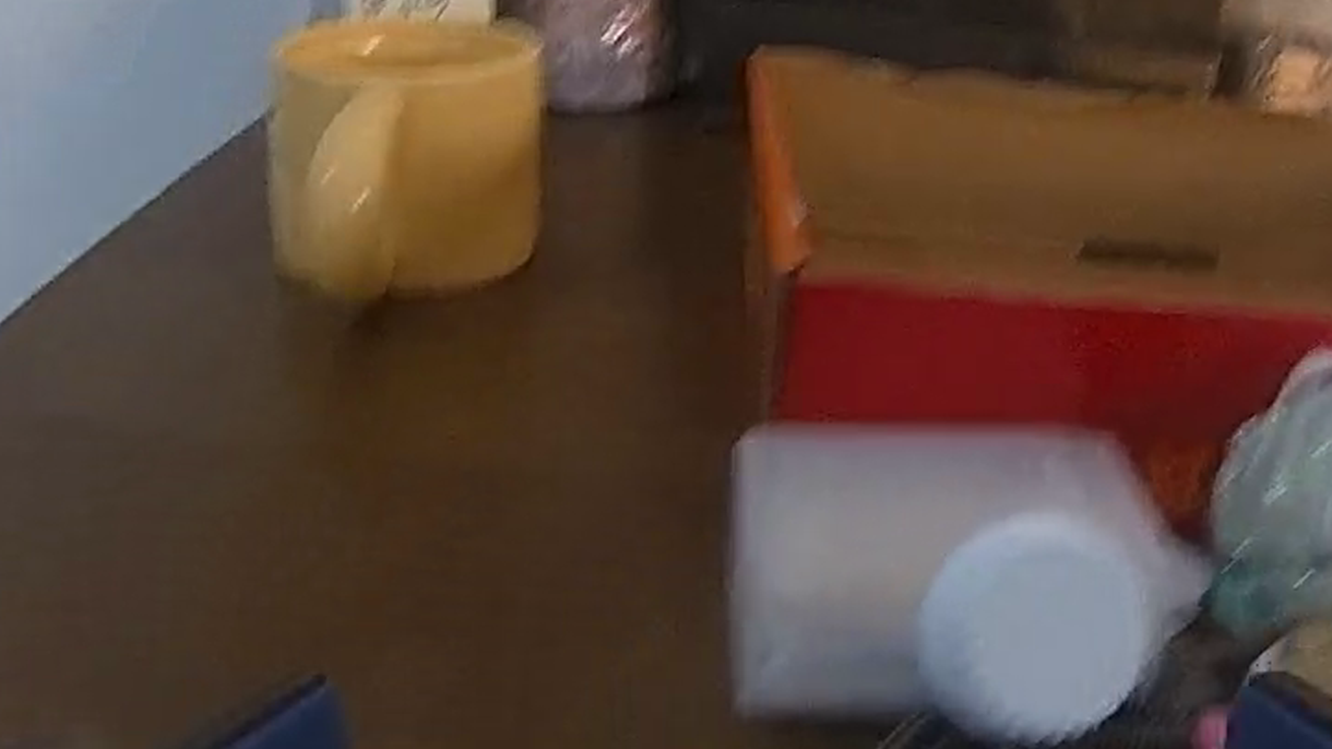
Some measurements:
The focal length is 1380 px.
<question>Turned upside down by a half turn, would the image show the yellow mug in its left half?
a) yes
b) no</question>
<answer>b</answer>
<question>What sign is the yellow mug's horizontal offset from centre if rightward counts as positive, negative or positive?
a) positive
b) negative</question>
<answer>b</answer>
